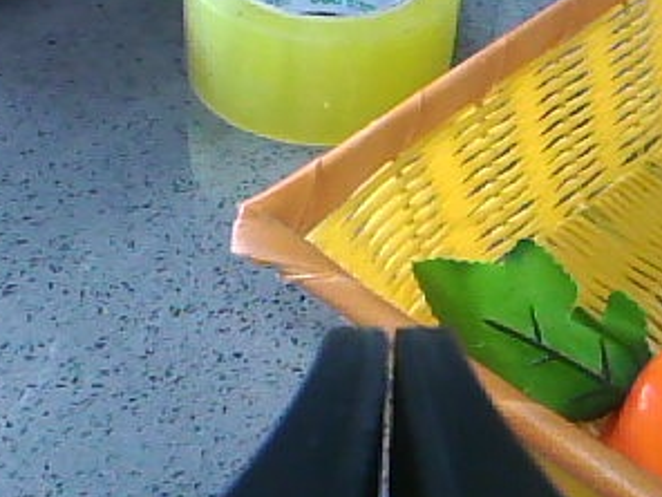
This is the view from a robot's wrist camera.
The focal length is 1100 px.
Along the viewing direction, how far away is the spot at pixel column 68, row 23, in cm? roughly 46.8 cm
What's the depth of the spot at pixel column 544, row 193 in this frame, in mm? roughly 363 mm
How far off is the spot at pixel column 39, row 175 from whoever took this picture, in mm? roughly 399 mm
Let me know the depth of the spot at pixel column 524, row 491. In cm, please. roughly 8.2 cm
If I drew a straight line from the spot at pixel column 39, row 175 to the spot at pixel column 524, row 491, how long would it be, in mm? roughly 341 mm
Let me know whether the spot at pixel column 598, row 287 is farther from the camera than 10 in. yes
